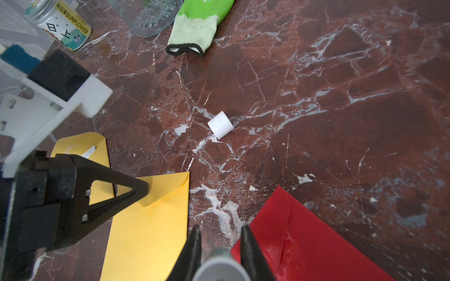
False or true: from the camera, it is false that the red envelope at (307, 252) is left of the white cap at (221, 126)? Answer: True
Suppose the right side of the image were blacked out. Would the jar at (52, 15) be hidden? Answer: No
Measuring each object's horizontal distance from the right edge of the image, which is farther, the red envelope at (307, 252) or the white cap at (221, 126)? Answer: The white cap
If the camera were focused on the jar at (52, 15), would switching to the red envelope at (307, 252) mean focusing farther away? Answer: No
